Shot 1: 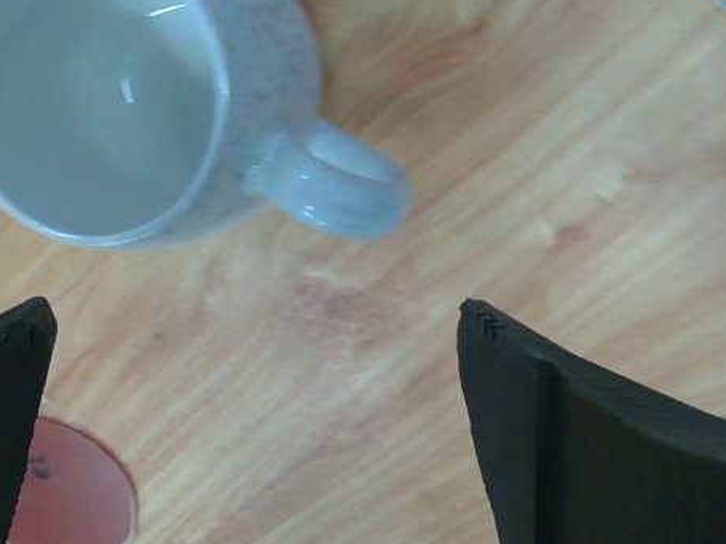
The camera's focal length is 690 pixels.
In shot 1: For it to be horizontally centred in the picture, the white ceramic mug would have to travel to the right.
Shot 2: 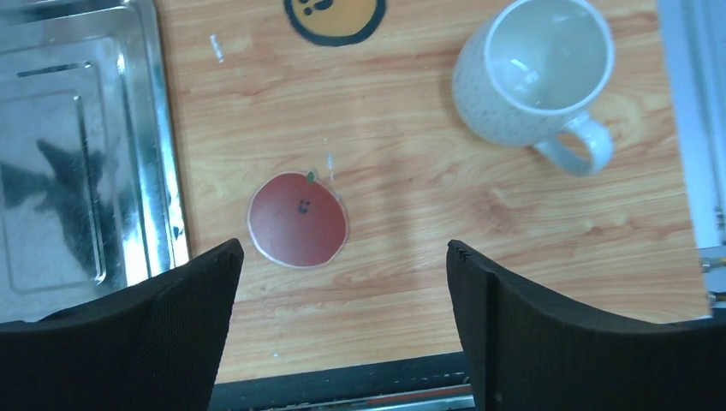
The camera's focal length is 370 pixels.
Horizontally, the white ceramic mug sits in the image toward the right.
